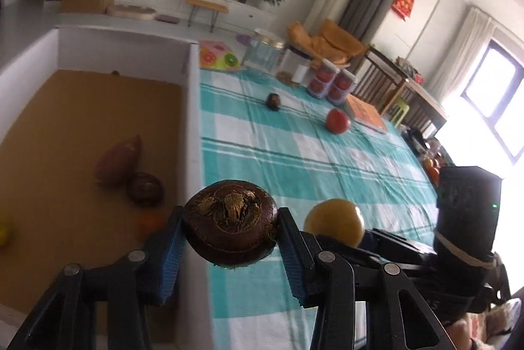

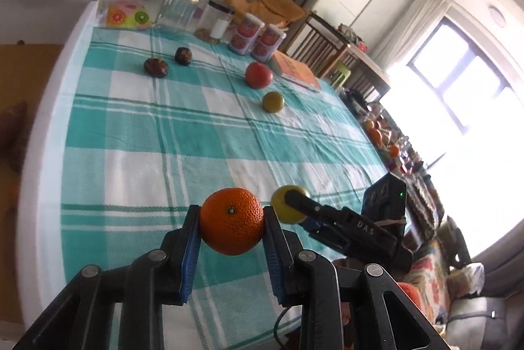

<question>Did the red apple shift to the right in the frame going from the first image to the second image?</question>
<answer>no</answer>
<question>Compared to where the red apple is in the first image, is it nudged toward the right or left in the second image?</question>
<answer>left</answer>
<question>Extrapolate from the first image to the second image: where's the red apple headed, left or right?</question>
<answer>left</answer>
